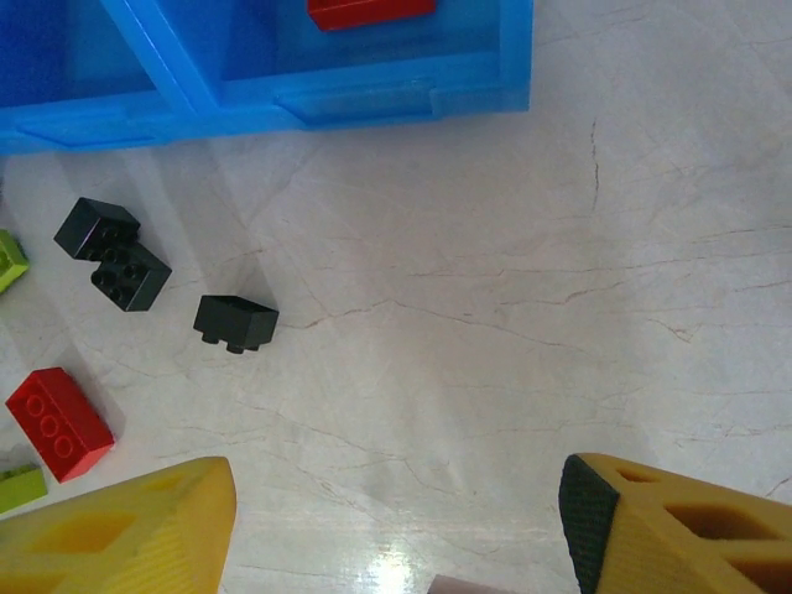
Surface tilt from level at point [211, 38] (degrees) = 88
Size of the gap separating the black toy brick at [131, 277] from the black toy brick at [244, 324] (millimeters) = 46
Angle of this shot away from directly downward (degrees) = 14
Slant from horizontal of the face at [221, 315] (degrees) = 2
